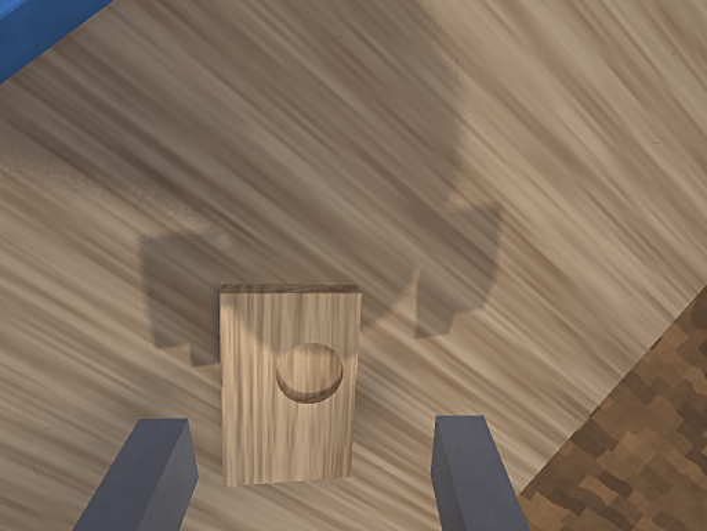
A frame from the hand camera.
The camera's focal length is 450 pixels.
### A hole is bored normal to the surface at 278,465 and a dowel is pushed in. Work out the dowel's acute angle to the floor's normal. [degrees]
0°.

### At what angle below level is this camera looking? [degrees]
73°.

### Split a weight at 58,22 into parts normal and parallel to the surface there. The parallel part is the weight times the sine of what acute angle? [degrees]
90°.

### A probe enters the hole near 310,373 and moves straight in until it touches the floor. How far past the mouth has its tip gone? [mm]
5 mm.

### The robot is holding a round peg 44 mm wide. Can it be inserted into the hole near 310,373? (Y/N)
N.

